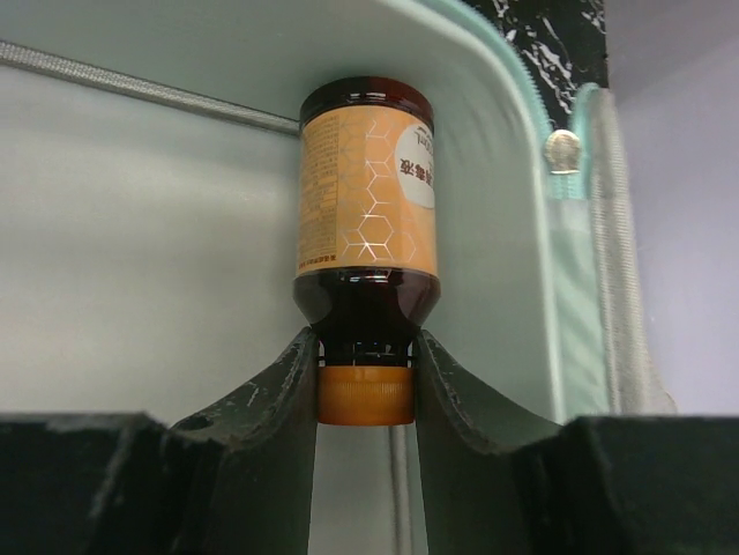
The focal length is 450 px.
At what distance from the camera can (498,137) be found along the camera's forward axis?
0.505 feet

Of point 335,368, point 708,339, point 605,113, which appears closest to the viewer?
point 335,368

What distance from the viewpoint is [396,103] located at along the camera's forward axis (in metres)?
0.132

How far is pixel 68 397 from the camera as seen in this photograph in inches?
4.75

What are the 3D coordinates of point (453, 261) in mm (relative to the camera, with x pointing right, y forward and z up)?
(30, 169, 8)

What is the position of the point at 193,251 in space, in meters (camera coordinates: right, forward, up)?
(-0.058, 0.145, 0.010)

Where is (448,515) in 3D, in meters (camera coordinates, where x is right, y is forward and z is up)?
(0.014, 0.083, -0.043)

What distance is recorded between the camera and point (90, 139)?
5.14 inches

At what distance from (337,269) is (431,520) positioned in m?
0.066

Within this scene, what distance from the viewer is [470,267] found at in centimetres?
16.4

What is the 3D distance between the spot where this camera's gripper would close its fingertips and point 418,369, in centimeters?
2.7

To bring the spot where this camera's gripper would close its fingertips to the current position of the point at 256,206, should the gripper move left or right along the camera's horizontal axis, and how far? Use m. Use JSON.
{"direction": "left", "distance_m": 0.040}

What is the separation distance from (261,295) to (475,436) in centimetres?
10.9

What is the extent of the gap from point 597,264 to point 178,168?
136 mm

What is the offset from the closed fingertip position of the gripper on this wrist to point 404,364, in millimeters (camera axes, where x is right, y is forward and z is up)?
(10, -21, -4)

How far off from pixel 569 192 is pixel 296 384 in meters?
0.103

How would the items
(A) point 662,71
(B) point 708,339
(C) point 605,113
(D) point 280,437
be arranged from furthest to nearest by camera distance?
(A) point 662,71 > (B) point 708,339 > (C) point 605,113 > (D) point 280,437

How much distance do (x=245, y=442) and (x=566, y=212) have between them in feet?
0.395

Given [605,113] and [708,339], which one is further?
[708,339]

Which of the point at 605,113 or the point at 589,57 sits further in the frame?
the point at 589,57

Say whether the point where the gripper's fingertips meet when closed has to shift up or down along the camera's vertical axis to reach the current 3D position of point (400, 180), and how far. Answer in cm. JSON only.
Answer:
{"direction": "up", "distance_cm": 4.8}

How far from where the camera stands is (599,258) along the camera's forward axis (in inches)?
5.45

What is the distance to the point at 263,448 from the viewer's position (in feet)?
0.220

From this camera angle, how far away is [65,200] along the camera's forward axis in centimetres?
12.5

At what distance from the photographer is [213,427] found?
7.1 cm

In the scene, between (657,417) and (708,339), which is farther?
(708,339)

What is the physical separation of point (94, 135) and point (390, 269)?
96 mm
